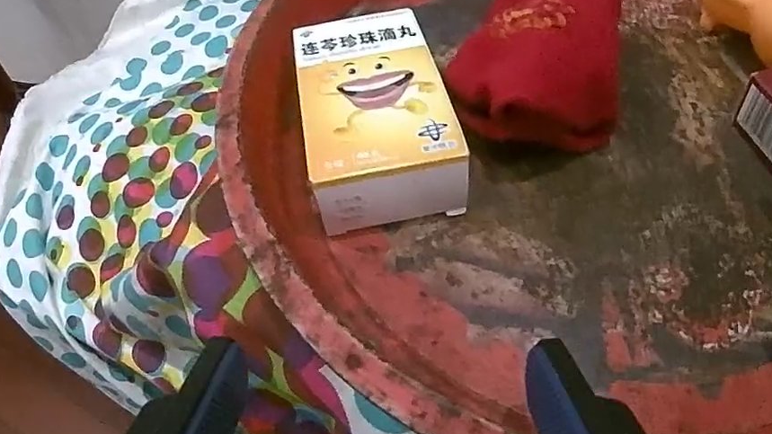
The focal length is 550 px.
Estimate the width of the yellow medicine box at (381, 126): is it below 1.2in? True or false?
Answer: False.
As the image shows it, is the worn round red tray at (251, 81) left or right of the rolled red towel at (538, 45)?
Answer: Left.
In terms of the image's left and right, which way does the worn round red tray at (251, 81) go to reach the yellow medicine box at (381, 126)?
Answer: Right.
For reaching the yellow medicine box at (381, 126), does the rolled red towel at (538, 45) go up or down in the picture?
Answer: Down.
